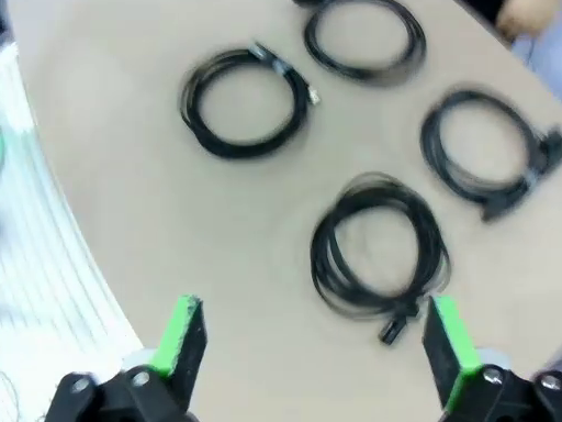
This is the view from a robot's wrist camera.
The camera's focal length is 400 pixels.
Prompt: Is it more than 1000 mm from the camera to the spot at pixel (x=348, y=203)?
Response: No

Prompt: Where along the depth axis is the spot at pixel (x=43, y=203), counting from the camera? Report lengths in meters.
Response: About 0.629 m from the camera.

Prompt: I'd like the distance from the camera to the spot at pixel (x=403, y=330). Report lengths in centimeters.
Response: Around 38.1 cm.

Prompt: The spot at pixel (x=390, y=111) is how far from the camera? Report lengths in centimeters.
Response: Depth: 44.6 cm.

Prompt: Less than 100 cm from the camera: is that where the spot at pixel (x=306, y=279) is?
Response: Yes

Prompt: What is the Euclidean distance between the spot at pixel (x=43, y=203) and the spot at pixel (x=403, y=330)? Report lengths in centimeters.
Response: approx 62.1 cm

